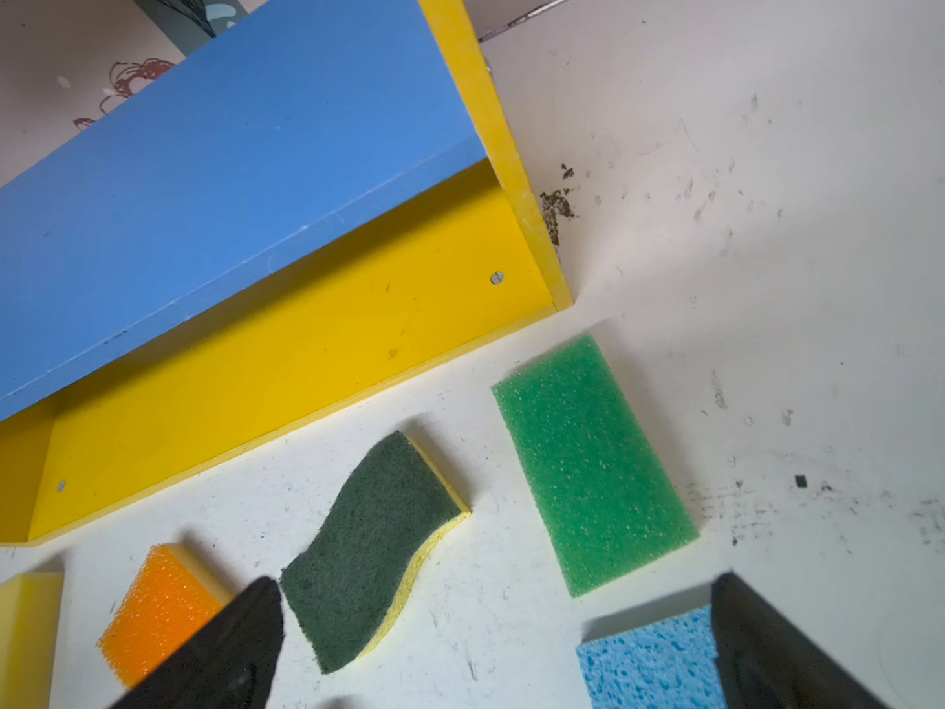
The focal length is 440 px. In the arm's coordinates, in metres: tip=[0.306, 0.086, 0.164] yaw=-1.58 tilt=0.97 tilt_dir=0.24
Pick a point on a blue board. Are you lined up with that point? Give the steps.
Blue board: pixel (310, 119)
Where the gripper would land, going straight down: (589, 583)
Gap right in the image: about -0.094 m
Gap up in the image: about 0.189 m
Image right, in the arm's axes = (cos(yaw), sin(yaw)) = (cos(-1.58), sin(-1.58)) = (-0.009, -1.000)
Image up, in the arm's axes = (-sin(yaw), cos(yaw)) = (1.000, -0.009)
Move = gap right * image right + gap up * image up = -0.094 * (-0.009, -1.000) + 0.189 * (1.000, -0.009) = (0.190, 0.092) m
New position = tip + move = (0.306, 0.086) + (0.190, 0.092) = (0.496, 0.178) m
Distance to move = sqrt(0.190^2 + 0.092^2) = 0.211 m
Lined up (within 0.02 m)? 0.211 >= 0.02, so no
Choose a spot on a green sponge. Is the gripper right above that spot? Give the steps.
Green sponge: pixel (611, 508)
Where the gripper would land, going straight down: (589, 583)
Gap right in the image: about 0.015 m
Gap up in the image: about 0.032 m
Image right, in the arm's axes = (cos(yaw), sin(yaw)) = (cos(-1.58), sin(-1.58)) = (-0.009, -1.000)
Image up, in the arm's axes = (-sin(yaw), cos(yaw)) = (1.000, -0.009)
Move = gap right * image right + gap up * image up = 0.015 * (-0.009, -1.000) + 0.032 * (1.000, -0.009) = (0.032, -0.015) m
New position = tip + move = (0.306, 0.086) + (0.032, -0.015) = (0.338, 0.071) m
Distance to move = sqrt(0.032^2 + (-0.015)^2) = 0.035 m
Lined up (within 0.02 m)? 0.035 >= 0.02, so no
